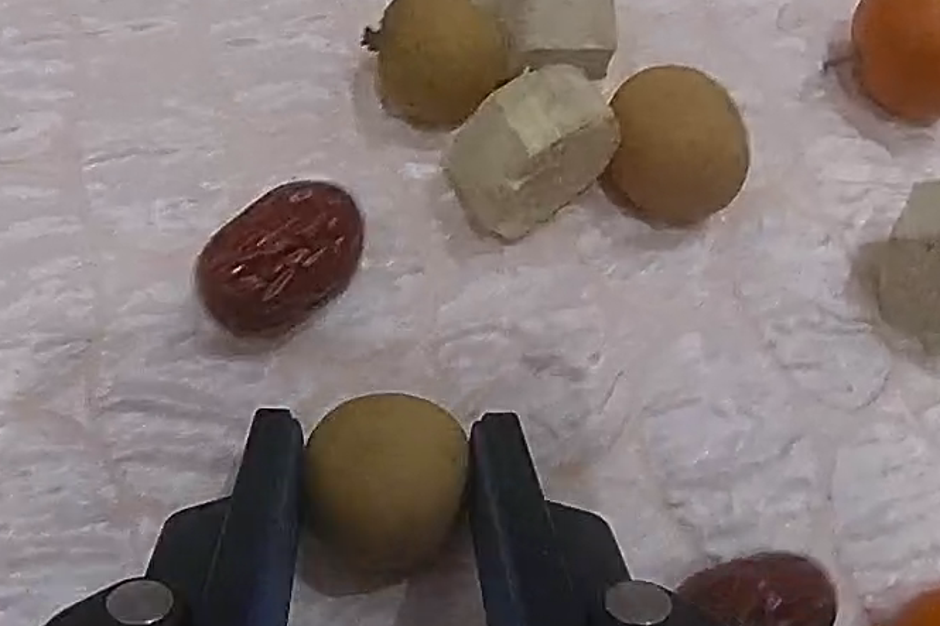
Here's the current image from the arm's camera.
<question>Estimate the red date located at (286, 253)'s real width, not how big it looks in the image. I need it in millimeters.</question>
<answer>19</answer>
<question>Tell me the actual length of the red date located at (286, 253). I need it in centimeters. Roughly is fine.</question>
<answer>3</answer>
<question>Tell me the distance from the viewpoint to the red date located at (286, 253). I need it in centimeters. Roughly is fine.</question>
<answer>13</answer>
